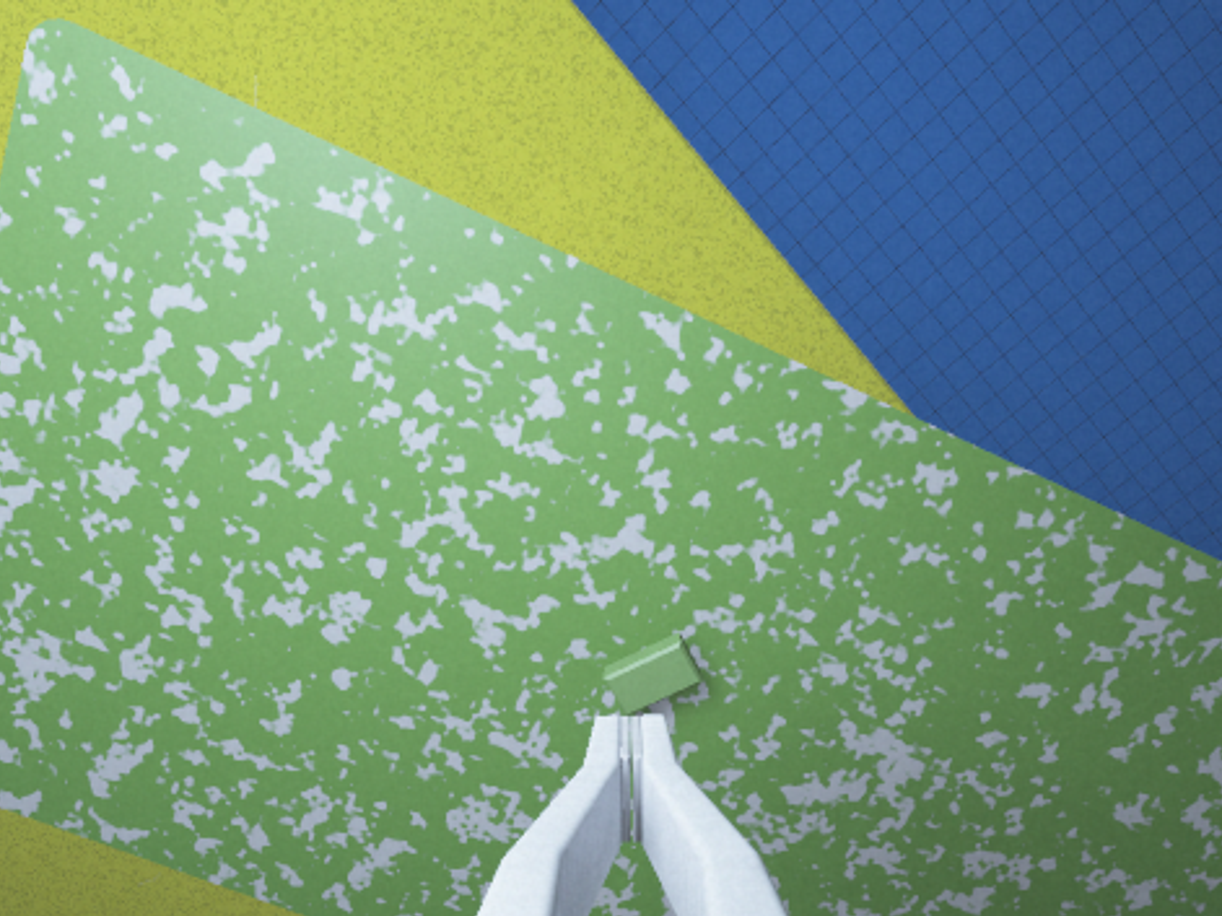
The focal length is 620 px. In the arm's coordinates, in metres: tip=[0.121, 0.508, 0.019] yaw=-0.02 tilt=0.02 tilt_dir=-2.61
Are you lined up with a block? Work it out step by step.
Block: at (652, 673)
Spot straight below the gripper: (633, 574)
Gap right in the picture ≈ 0.009 m
Gap up in the picture ≈ -0.042 m
Picture right, in the arm's axes = (cos(yaw), sin(yaw)) = (cos(-0.02), sin(-0.02)) = (1.000, -0.020)
Picture up, in the arm's axes = (-sin(yaw), cos(yaw)) = (0.020, 1.000)
Move = gap right × picture right + gap up × picture up = 0.009 × (1.000, -0.020) + (-0.042) × (0.020, 1.000) = (0.008, -0.042) m
Target = tip + move = (0.121, 0.508) + (0.008, -0.042) = (0.129, 0.466) m
Distance to move = √(0.008² + (-0.042)²) = 0.043 m
Lined up (within 0.02 m)? 0.043 ≥ 0.02, so no
